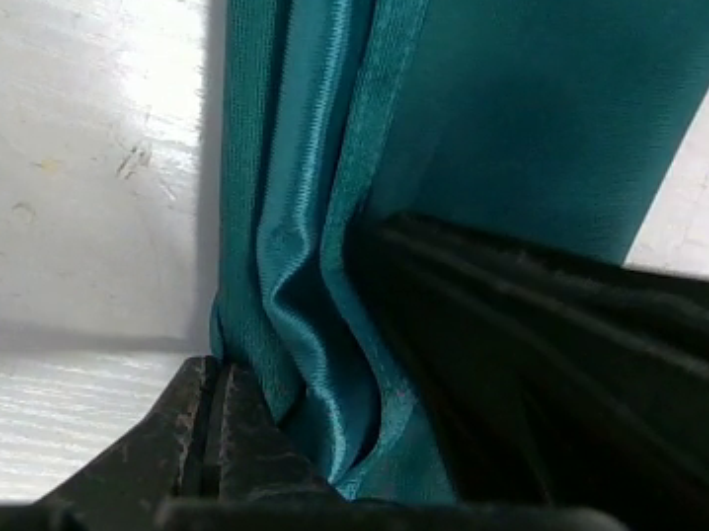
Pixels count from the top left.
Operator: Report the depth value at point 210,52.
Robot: It's roughly 0.122 metres from the lens.
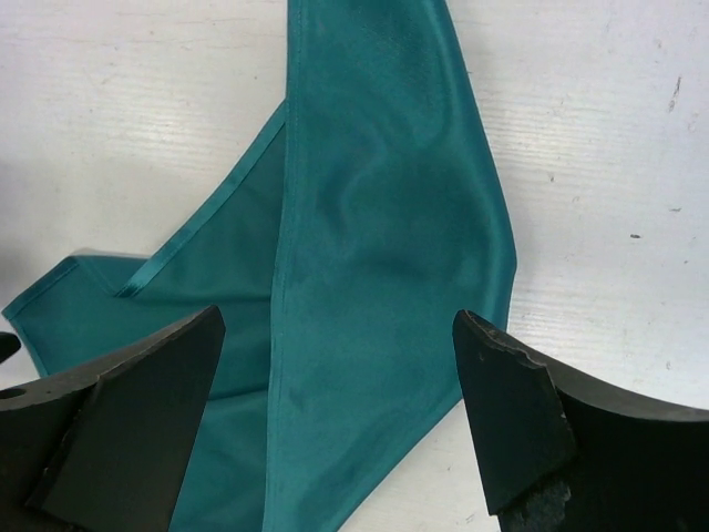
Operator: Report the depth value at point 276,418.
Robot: It's roughly 0.283 metres from the lens.
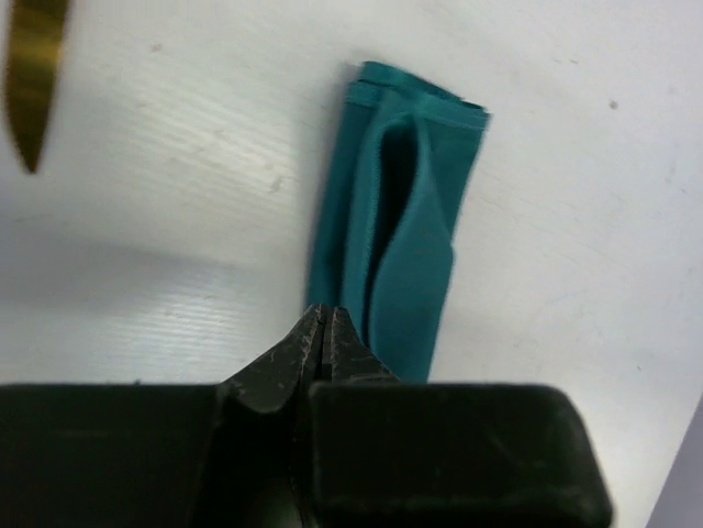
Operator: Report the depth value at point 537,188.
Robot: It's roughly 0.280 metres from the lens.
